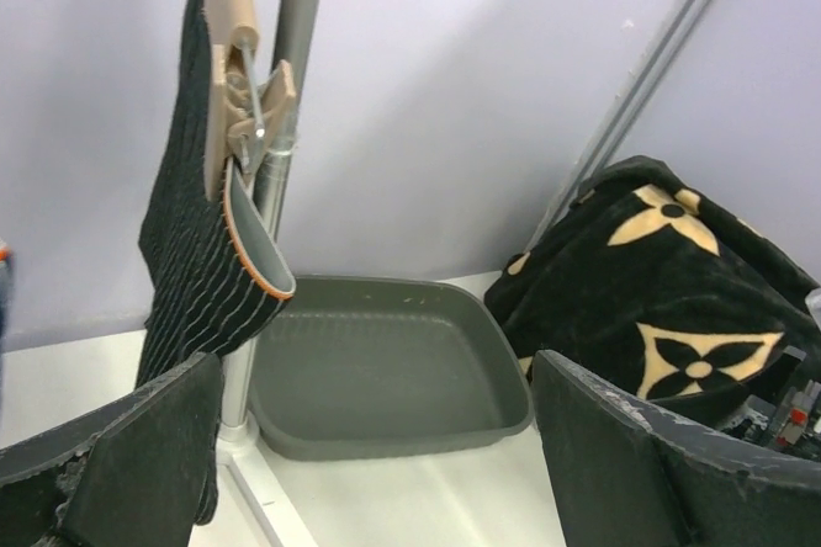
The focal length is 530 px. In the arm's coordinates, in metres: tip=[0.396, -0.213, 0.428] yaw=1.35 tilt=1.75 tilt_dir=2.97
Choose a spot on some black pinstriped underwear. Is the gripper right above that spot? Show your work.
Black pinstriped underwear: pixel (189, 253)
Spot straight below the gripper: below the picture
Offset right in the picture ≈ -0.071 m
Offset up in the picture ≈ 0.083 m
Picture right, in the arm's axes = (cos(yaw), sin(yaw)) = (cos(1.35), sin(1.35)) = (0.219, 0.976)
Picture up, in the arm's axes = (-sin(yaw), cos(yaw)) = (-0.976, 0.219)
Move = offset right × picture right + offset up × picture up = -0.071 × (0.219, 0.976) + 0.083 × (-0.976, 0.219) = (-0.097, -0.051) m
New position = tip + move = (0.396, -0.213) + (-0.097, -0.051) = (0.299, -0.264) m
Distance to move = √((-0.097)² + (-0.051)²) = 0.110 m
Lined up (within 0.02 m)? 0.110 ≥ 0.02, so no
